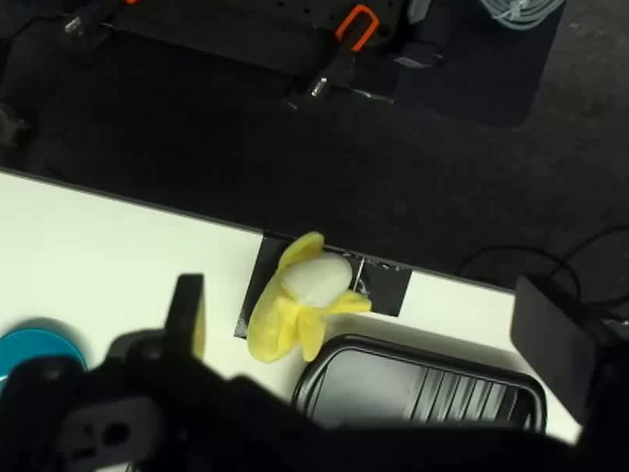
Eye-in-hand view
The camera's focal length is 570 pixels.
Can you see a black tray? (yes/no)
Yes.
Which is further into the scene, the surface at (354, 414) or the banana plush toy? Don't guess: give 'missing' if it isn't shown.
The surface at (354, 414).
